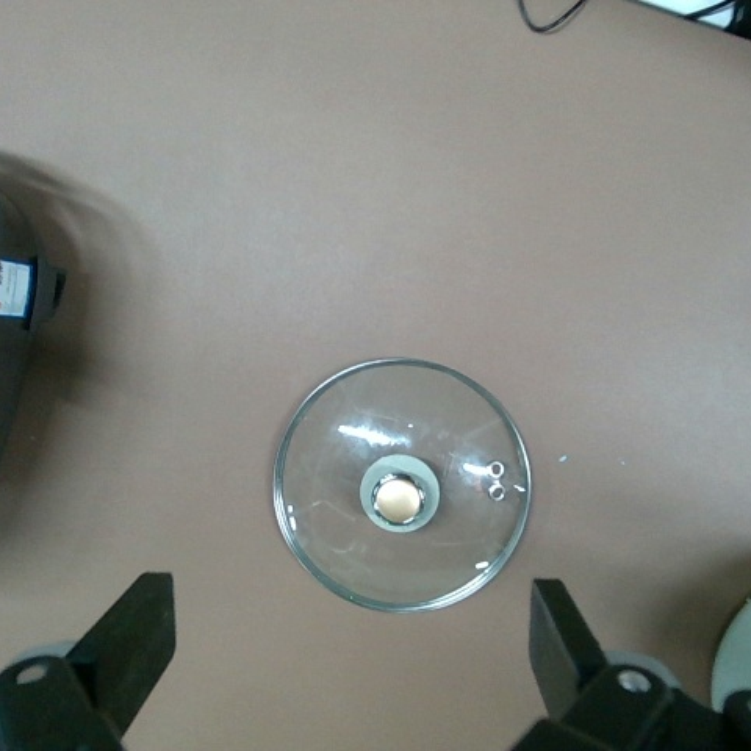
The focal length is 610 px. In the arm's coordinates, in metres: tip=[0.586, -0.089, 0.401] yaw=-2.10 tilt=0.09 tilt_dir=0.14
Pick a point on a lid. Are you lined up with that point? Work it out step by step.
Lid: pixel (402, 465)
Where the gripper would land: (405, 440)
Error right in the picture ≈ -0.002 m
Error up in the picture ≈ -0.019 m
Picture right, in the arm's axes = (cos(yaw), sin(yaw)) = (cos(-2.10), sin(-2.10)) = (-0.505, -0.863)
Picture up, in the arm's axes = (-sin(yaw), cos(yaw)) = (0.863, -0.505)
Move = error right · picture right + error up · picture up = -0.002 · (-0.505, -0.863) + (-0.019) · (0.863, -0.505) = (-0.015, 0.011) m
Target = tip + move = (0.586, -0.089) + (-0.015, 0.011) = (0.571, -0.078) m
Distance to move = √((-0.015)² + 0.011²) = 0.019 m
Lined up (within 0.02 m)? 0.019 < 0.02, so yes
